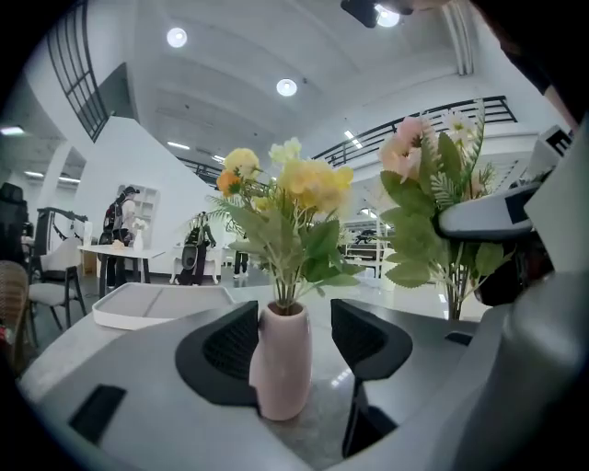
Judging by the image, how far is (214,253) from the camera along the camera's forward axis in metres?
2.838

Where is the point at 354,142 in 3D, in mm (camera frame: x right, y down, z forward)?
(1484, -2309, 2947)

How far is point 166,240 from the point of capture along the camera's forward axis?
218.2cm

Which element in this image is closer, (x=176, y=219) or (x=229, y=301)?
(x=229, y=301)

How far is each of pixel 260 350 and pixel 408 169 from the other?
188mm

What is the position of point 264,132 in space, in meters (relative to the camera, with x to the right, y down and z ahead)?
(-1.084, -3.636, 4.220)

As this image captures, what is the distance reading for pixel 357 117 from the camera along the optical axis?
11.205 feet

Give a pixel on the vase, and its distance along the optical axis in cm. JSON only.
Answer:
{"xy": [282, 360], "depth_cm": 7.6}

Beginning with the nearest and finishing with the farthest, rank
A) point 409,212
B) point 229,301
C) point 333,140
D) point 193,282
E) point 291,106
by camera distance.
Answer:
point 409,212 → point 229,301 → point 193,282 → point 291,106 → point 333,140

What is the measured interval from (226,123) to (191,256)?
176.95 inches

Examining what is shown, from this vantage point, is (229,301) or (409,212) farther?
(229,301)

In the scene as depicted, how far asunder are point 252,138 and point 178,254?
459.7 centimetres

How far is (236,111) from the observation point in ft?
11.101

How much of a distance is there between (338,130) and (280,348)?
18.227ft

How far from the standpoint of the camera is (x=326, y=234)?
0.097 m

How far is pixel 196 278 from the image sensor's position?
2366 millimetres

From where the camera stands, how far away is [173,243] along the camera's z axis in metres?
2.297

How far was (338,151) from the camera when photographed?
3179 millimetres
